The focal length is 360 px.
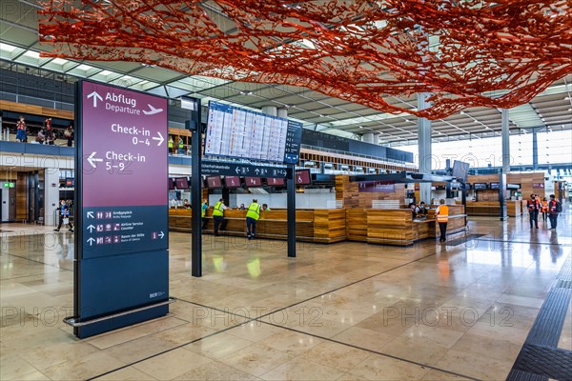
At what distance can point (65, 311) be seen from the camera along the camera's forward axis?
469 centimetres

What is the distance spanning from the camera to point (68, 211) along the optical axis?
17.8 m

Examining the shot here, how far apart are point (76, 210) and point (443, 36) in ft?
14.7

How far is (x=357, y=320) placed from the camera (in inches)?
167

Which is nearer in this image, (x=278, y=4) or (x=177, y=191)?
(x=278, y=4)

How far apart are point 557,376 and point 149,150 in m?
4.52

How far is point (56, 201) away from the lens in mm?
19766

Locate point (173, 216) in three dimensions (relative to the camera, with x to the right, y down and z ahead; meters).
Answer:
(-5.17, 1.21, 16.78)

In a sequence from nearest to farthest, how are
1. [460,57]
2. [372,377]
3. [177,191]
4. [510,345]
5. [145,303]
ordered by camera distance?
1. [372,377]
2. [510,345]
3. [145,303]
4. [460,57]
5. [177,191]

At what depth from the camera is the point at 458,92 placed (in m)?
6.54

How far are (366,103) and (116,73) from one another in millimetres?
18789

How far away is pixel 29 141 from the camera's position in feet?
57.3

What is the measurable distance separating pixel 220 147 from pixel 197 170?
0.71 m

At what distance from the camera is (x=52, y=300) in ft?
17.1

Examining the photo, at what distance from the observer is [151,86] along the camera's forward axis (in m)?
23.8

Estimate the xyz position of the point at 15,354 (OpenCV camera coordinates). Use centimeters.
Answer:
(-248, 151, 334)

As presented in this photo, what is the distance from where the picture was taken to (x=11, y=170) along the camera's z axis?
68.7 feet

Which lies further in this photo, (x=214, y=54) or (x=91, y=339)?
(x=214, y=54)

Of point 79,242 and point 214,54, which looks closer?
point 79,242

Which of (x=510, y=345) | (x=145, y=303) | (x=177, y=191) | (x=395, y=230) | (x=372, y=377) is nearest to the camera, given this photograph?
(x=372, y=377)

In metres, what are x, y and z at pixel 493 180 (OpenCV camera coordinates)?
(15.69, -0.76, 27.52)

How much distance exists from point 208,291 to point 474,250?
25.2 ft

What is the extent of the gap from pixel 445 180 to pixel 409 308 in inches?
473
